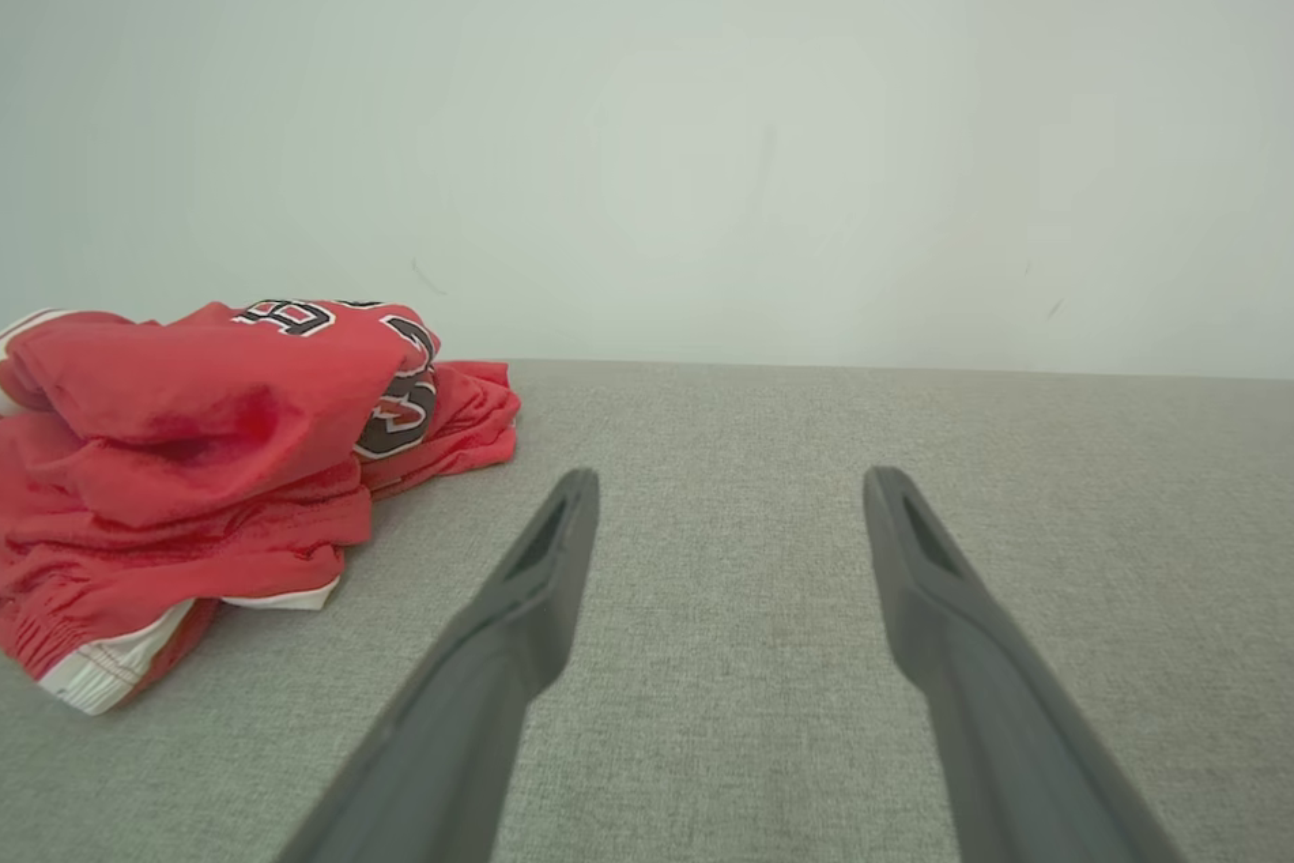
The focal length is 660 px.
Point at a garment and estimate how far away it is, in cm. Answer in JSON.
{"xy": [178, 468], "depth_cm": 22.6}
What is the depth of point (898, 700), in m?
0.218
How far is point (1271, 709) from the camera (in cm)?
21.2
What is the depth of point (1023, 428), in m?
0.368
